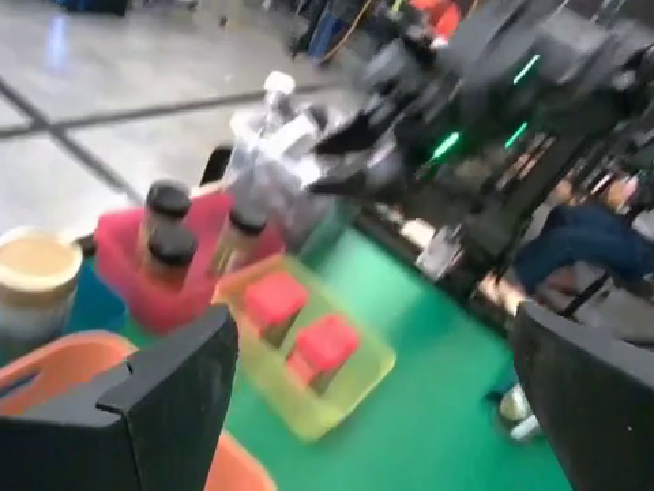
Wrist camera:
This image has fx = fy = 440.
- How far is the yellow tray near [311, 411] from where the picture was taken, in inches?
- 16.9 inches.
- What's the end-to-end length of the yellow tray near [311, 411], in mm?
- 205 millimetres.
